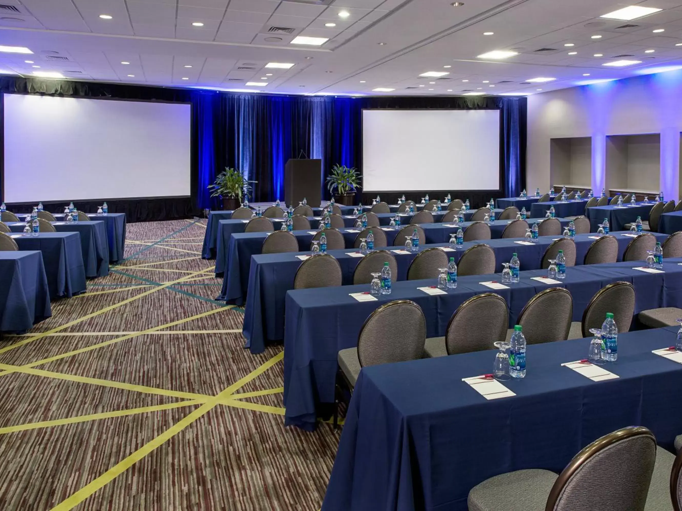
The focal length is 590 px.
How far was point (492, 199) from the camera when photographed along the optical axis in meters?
17.8

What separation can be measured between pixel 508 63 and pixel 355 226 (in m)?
5.91

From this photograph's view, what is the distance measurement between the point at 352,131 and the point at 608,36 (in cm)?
1102

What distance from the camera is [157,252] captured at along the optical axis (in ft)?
37.4

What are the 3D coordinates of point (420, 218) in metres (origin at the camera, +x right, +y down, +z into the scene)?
(1.36, -0.64, 10.06)

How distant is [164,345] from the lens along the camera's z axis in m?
5.80

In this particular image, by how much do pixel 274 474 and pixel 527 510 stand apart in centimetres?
174

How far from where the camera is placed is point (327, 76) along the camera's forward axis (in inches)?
567

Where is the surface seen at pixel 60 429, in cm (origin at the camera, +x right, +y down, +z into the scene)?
(-187, 116, 396)

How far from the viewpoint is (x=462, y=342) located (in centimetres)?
341

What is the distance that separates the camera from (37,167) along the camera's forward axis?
49.2 feet

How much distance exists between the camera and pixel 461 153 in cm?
1960

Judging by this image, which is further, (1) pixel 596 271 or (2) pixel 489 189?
(2) pixel 489 189

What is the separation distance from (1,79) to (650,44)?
47.3ft

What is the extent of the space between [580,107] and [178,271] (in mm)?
12786

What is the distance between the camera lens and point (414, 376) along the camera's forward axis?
2.57 m

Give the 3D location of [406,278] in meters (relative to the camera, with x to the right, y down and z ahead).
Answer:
(0.67, 0.24, 6.05)

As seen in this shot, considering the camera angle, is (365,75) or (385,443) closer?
(385,443)

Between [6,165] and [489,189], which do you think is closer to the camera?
[6,165]

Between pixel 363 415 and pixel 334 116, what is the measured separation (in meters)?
18.0

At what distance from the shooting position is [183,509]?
119 inches

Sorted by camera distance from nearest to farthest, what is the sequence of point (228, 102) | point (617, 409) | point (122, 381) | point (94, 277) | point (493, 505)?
1. point (493, 505)
2. point (617, 409)
3. point (122, 381)
4. point (94, 277)
5. point (228, 102)

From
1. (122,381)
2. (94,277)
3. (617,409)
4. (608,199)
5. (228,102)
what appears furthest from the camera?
(228,102)
